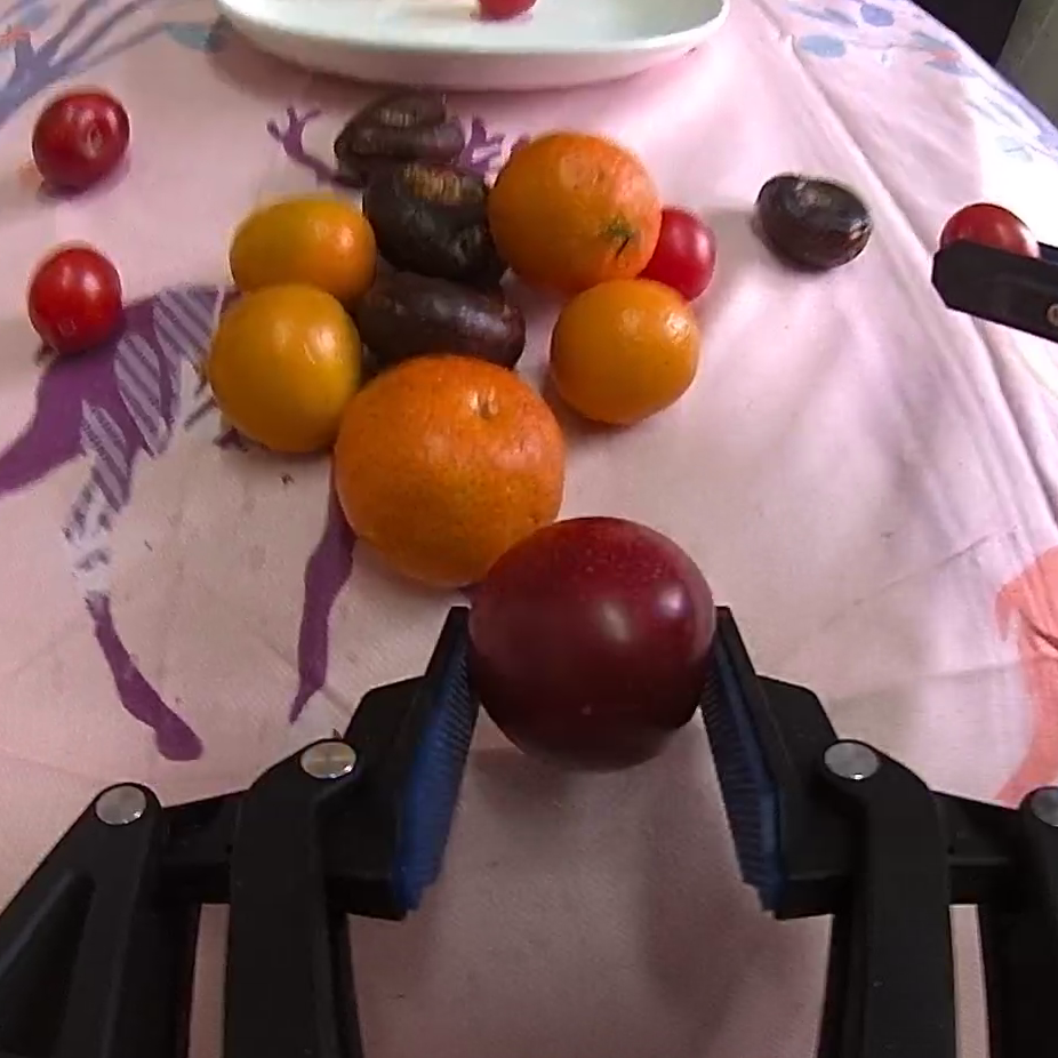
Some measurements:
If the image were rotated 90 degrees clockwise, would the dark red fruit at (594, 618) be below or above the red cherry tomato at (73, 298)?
below

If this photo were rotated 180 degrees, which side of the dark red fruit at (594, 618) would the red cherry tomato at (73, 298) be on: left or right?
right

